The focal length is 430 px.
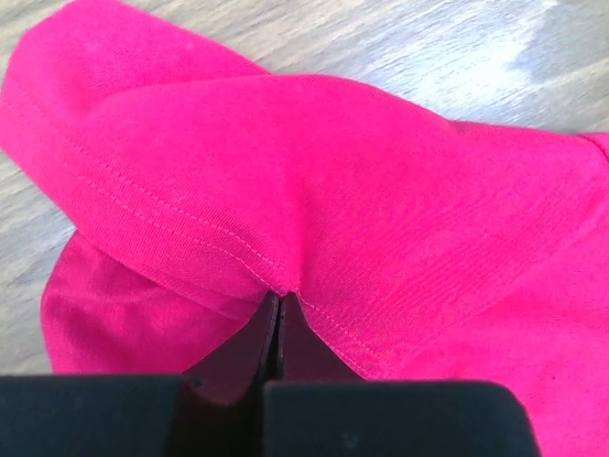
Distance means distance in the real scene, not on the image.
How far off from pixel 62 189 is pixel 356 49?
0.108m

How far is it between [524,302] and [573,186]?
0.044m

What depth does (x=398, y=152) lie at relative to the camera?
0.146 m

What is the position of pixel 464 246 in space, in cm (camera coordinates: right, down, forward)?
(5.5, 0.6, 14.9)

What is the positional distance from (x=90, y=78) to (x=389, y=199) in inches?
4.07

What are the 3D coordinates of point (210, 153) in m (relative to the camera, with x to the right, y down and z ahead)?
(-0.030, -0.024, 0.139)

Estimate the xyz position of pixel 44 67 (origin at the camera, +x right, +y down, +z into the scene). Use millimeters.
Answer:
(-80, -49, 133)

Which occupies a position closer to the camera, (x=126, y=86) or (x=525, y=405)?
(x=126, y=86)

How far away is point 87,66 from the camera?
0.135 metres

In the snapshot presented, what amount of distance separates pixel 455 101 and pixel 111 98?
0.374 feet

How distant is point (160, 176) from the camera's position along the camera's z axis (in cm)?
13.7

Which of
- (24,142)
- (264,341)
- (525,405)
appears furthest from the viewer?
(525,405)

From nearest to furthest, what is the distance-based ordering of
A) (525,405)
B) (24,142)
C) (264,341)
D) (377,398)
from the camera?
(377,398), (264,341), (24,142), (525,405)

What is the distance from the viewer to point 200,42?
13.9cm

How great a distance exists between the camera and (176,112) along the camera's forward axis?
0.137 metres

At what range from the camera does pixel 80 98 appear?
13.5 centimetres

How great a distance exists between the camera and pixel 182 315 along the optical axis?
0.150 m

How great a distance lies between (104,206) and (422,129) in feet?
0.355

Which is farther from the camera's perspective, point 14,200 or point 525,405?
point 525,405

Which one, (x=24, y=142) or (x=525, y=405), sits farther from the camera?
(x=525, y=405)

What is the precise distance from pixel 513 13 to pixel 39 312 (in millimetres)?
195

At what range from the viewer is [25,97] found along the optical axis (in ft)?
0.439

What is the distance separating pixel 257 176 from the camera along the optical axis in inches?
5.60
